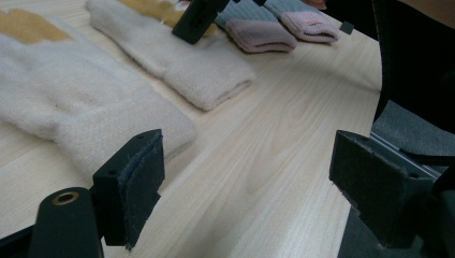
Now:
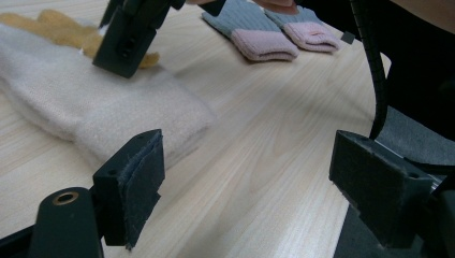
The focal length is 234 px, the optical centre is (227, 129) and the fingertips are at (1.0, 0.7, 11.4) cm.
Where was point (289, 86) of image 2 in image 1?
[287, 79]
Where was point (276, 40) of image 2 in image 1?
[273, 30]
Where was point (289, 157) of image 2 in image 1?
[288, 154]
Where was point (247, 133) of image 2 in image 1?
[243, 130]
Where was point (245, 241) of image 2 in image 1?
[243, 246]
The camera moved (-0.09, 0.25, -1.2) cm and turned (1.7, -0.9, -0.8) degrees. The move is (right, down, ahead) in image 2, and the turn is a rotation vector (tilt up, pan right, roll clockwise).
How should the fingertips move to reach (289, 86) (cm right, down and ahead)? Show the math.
Same point in image 1: (287, 79)
Lens distortion: small
Corrected for the turn = (287, 79) rotated by (-1.7, 0.9, 0.8) degrees = (291, 87)
Disparity in x = 291 - 289 = 2 px, too small to triangulate
Depth: about 27.0 cm
Right of the camera = (x - centre x) * depth / focal length = (289 - 227) * 27.0 / 234 = 7.2 cm
Down from the camera = (y - centre y) * depth / focal length = (86 - 129) * 27.0 / 234 = -5.0 cm
From the fingertips = (right, down, depth) - fingertips = (7.2, -5.0, 27.0) - (1.0, 0.7, 11.4) = (6.2, -5.7, 15.6) cm
Between the fingers? no
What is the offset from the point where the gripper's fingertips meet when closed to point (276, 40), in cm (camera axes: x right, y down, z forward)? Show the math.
Same point in image 1: (273, 30)
Lens distortion: small
Corrected for the turn = (273, 30) rotated by (-1.7, 0.9, 0.8) degrees = (278, 38)
Disparity in x = 278 - 276 = 2 px, too small to triangulate
Depth: about 29.7 cm
Right of the camera = (x - centre x) * depth / focal length = (276 - 227) * 29.7 / 234 = 6.2 cm
Down from the camera = (y - centre y) * depth / focal length = (40 - 129) * 29.7 / 234 = -11.3 cm
From the fingertips = (right, down, depth) - fingertips = (6.2, -11.3, 29.7) - (1.0, 0.7, 11.4) = (5.2, -12.0, 18.3) cm
Between the fingers? no
